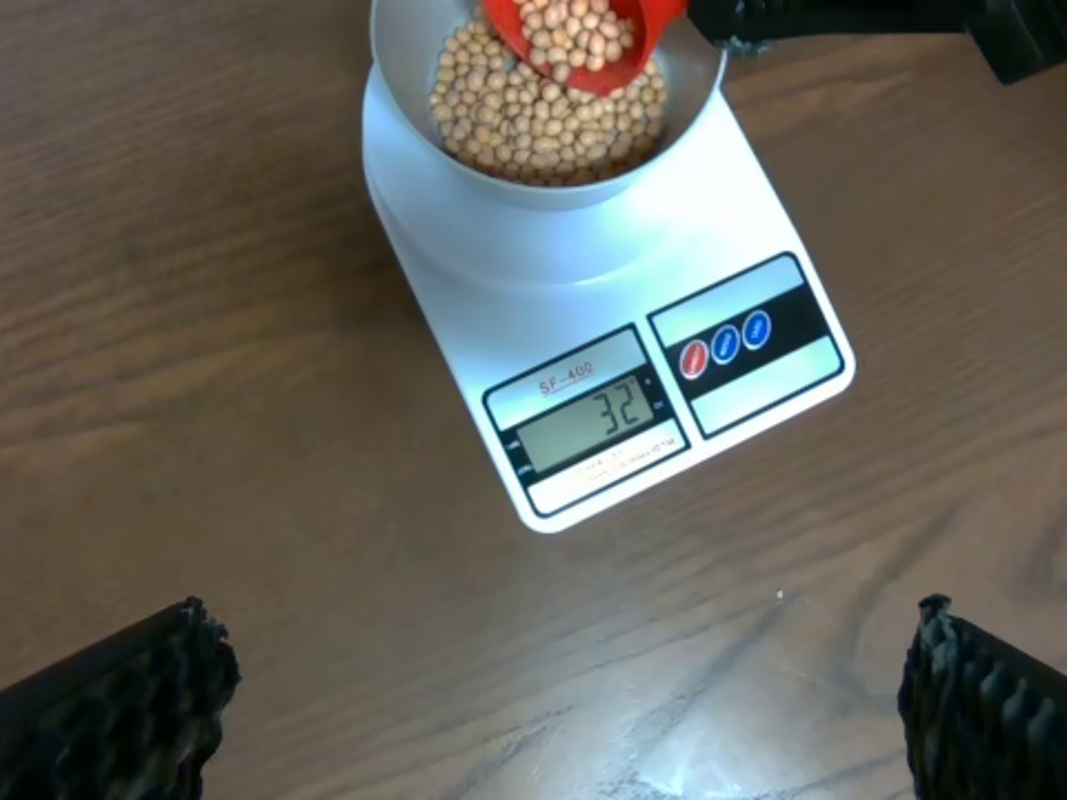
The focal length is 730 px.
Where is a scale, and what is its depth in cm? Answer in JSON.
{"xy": [501, 265], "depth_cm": 27.6}
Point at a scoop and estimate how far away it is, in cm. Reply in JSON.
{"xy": [572, 41], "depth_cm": 24.2}
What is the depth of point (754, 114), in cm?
33.0
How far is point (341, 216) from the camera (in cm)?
31.4
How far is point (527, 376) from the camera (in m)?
0.285
